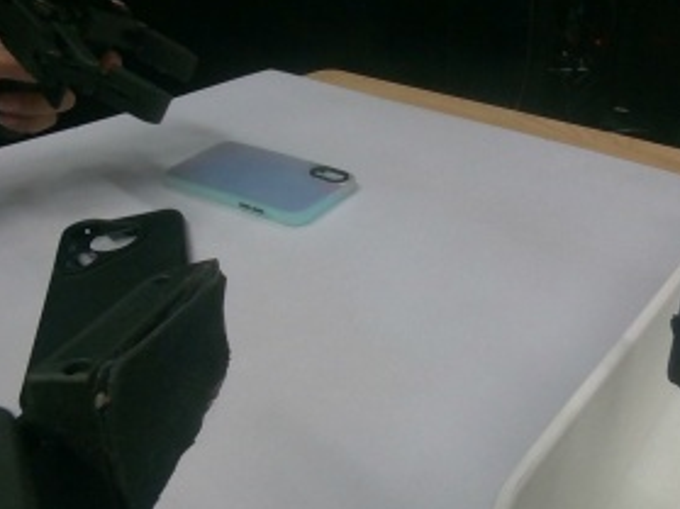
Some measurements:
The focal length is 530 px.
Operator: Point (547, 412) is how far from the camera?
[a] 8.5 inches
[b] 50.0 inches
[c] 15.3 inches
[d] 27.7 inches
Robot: [a] 8.5 inches
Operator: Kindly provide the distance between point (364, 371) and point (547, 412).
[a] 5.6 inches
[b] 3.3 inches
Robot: [b] 3.3 inches
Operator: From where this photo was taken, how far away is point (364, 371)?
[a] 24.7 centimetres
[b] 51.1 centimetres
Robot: [a] 24.7 centimetres
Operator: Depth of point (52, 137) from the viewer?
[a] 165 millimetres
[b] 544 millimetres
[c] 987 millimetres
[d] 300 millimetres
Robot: [b] 544 millimetres
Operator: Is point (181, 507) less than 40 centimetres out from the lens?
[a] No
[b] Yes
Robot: [b] Yes
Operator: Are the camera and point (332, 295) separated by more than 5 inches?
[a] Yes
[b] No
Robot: [a] Yes
